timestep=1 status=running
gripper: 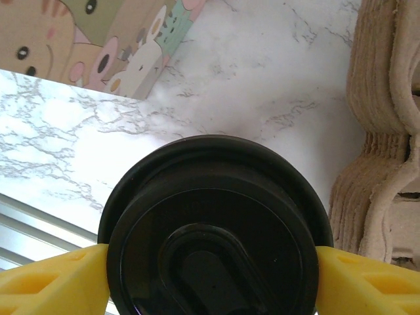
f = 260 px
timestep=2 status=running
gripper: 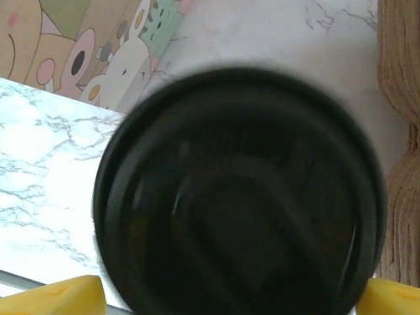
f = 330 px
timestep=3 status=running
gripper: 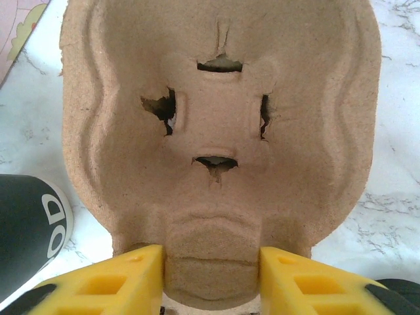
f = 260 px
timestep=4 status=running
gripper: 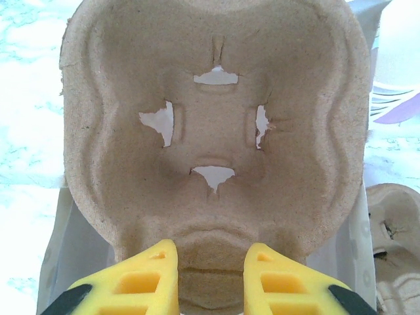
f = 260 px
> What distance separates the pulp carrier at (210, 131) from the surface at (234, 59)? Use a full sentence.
As the crow flies, the pulp carrier at (210, 131) to the surface at (234, 59) is 38 mm.
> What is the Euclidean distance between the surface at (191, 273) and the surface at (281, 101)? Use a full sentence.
A straight line from the surface at (191, 273) to the surface at (281, 101) would be 83 mm long.
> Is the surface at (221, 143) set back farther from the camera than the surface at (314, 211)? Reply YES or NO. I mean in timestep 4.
YES
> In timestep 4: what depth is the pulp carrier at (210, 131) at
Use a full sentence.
The pulp carrier at (210, 131) is at a depth of 139 mm.
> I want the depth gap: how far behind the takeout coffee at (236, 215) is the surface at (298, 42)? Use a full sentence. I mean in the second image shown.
The range offset of the surface at (298, 42) beyond the takeout coffee at (236, 215) is 122 mm.
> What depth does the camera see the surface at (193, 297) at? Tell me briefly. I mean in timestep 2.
The surface at (193, 297) sits 81 mm from the camera.
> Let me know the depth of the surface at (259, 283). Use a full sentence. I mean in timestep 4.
The range from the camera to the surface at (259, 283) is 65 mm.
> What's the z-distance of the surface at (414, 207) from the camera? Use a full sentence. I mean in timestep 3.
Seen from the camera, the surface at (414, 207) lies at a depth of 173 mm.
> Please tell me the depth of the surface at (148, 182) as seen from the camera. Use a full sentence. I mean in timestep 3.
From where the picture was taken, the surface at (148, 182) is about 109 mm away.
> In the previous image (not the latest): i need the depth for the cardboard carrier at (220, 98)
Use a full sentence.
Measured from the camera, the cardboard carrier at (220, 98) is 129 mm away.
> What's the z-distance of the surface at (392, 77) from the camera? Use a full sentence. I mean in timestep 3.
From where the picture was taken, the surface at (392, 77) is about 172 mm away.
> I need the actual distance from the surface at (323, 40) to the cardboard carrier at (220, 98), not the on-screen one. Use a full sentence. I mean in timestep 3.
The estimated distance from the cardboard carrier at (220, 98) to the surface at (323, 40) is 52 mm.
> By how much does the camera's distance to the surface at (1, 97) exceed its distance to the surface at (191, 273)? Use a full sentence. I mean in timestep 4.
Seen from the camera, the surface at (1, 97) lies further off than the surface at (191, 273) by about 329 mm.
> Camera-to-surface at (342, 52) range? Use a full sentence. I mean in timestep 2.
The surface at (342, 52) has a depth from the camera of 202 mm.
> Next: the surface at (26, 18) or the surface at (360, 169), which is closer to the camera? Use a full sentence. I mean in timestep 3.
Looking at the surface at (26, 18) and the surface at (360, 169), the camera sits closer to the surface at (360, 169).
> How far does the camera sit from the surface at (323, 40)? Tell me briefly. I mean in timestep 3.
The surface at (323, 40) is at a depth of 93 mm.
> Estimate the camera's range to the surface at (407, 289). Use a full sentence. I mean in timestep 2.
Relative to the camera, the surface at (407, 289) sits at a depth of 77 mm.
